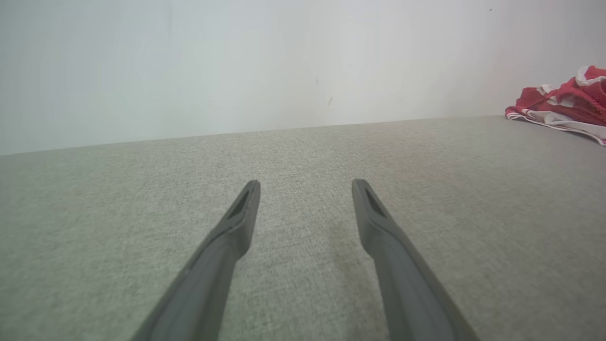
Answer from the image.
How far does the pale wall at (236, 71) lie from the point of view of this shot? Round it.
40 centimeters or so.
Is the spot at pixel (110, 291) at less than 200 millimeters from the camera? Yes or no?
Yes.
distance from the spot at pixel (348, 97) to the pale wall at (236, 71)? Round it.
I'd say 24 centimeters.
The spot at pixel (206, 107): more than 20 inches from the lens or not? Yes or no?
No.
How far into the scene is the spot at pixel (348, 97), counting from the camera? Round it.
Roughly 50 centimeters from the viewpoint.
